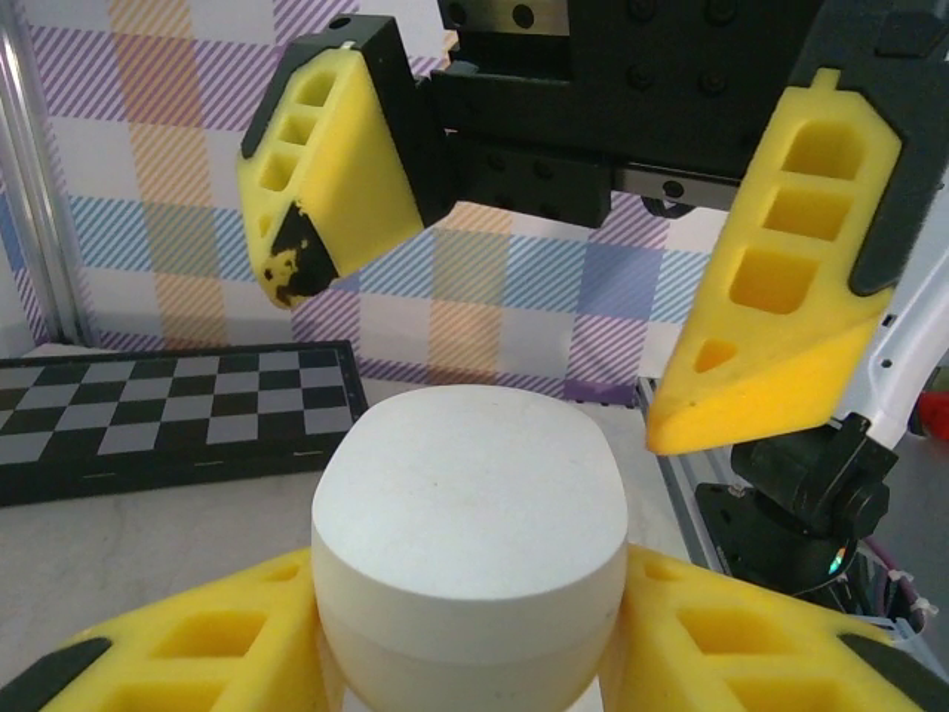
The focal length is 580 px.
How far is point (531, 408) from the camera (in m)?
0.086
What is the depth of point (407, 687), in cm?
6.0
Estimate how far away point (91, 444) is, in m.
0.459
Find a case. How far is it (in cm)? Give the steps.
Pixel: (467, 519)
Endpoints: (312, 548), (626, 548)
Span in the image = 626 - 312 = 314 px
Physical span ≈ 3.5 cm
Depth = focal length × physical span / span in the image = 580 × 3.5 / 314 = 6.5 cm
